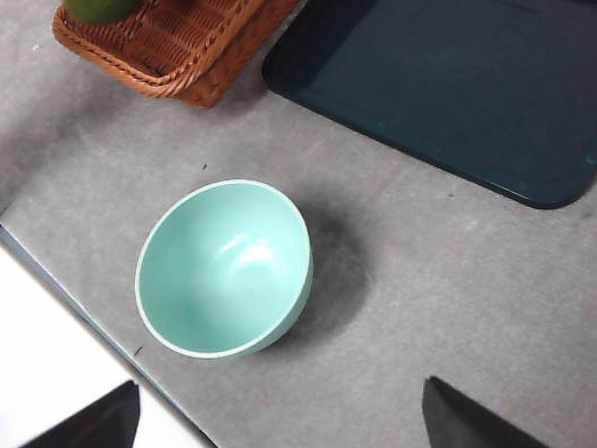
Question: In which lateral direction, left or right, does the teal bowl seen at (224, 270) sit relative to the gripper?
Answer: Left

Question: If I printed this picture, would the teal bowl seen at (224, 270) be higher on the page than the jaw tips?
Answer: Yes

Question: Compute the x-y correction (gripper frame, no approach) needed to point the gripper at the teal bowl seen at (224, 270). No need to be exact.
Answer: 42 mm to the left / 64 mm down

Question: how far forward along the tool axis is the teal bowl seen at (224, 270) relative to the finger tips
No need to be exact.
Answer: About 251 mm

